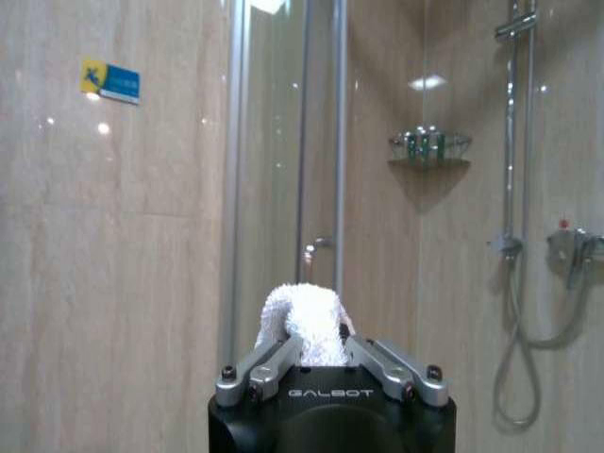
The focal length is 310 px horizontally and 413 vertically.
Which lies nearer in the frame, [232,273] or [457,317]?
[232,273]

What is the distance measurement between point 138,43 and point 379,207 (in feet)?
2.862

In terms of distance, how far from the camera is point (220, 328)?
2.810 ft

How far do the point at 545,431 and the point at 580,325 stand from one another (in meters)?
0.257

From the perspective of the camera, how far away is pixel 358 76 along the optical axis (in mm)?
1134

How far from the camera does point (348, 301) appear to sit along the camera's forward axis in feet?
3.676

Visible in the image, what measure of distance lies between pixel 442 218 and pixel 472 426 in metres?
0.570

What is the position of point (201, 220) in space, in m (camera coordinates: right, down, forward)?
(-0.280, -0.031, 0.846)

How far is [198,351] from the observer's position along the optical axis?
84.0 cm

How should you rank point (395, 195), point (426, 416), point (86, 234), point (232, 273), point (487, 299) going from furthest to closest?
point (395, 195) → point (487, 299) → point (232, 273) → point (86, 234) → point (426, 416)

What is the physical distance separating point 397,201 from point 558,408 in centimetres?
68.9

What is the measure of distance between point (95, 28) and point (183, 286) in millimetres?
504

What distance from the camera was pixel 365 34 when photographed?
1147mm

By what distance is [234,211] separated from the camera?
0.860m

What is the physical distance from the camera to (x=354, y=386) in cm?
13.6

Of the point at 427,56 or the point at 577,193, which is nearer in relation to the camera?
the point at 577,193

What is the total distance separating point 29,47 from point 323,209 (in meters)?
0.687

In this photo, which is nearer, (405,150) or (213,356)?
(213,356)

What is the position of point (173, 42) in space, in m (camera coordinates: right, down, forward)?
(-0.342, -0.379, 0.807)

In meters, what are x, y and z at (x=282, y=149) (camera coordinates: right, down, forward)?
(-0.067, -0.202, 0.969)

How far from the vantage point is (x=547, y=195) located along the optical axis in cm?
93.3

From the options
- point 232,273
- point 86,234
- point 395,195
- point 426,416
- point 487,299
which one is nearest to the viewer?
point 426,416

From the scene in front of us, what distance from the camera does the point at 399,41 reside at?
1237mm
